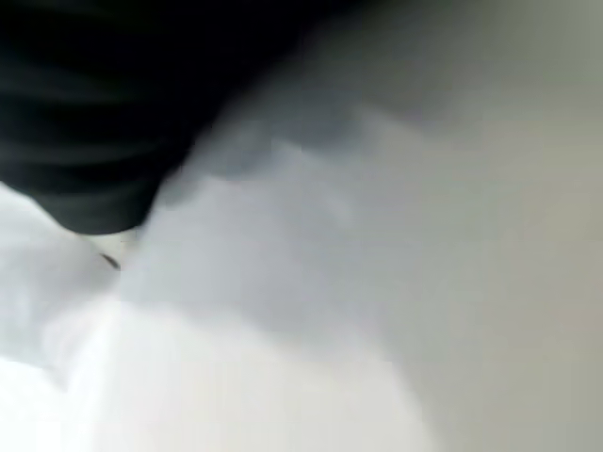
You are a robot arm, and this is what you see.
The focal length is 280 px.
Which of point x=447, y=382 and point x=60, y=77 is at the greater distance from the camera?
[A] point x=60, y=77 [B] point x=447, y=382
Answer:
[B]
Can you tell how far point x=324, y=427 is from the camera?
[A] 3.5 inches [B] 2.4 inches [C] 7.6 inches [D] 5.2 inches
Answer:
[D]
Which of point x=480, y=378 or point x=34, y=60 is the shorter distance from the camera?
[A] point x=34, y=60 [B] point x=480, y=378
Answer:
[A]
What's the range from the camera to point x=557, y=270?
[A] 5.2 inches [B] 2.9 inches
Answer:
[A]
I'd like the distance from the camera to point x=574, y=354.
[A] 8.2 inches [B] 2.8 inches [C] 1.6 inches [D] 4.8 inches
Answer:
[D]
How much distance lies between point x=34, y=60 and point x=60, y=77, point to point?
Answer:
0.3 inches
how far between point x=324, y=427 and point x=447, y=382
[A] 2.3 inches [B] 1.2 inches [C] 0.3 inches [D] 0.6 inches
Answer:
[A]
